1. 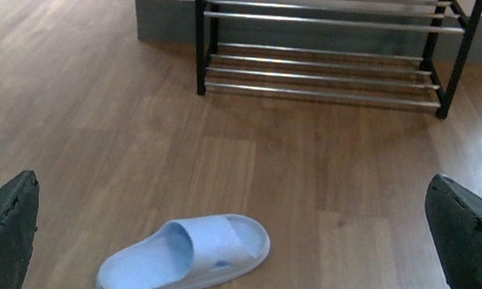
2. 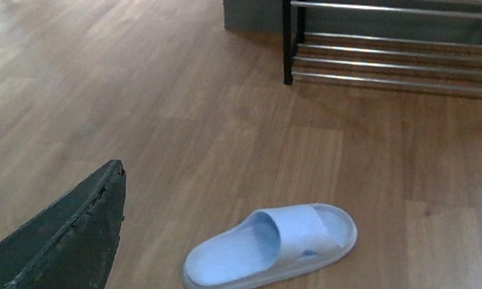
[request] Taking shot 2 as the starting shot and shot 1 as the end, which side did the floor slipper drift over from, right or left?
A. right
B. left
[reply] A.
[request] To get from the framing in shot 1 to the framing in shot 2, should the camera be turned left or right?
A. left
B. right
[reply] A.
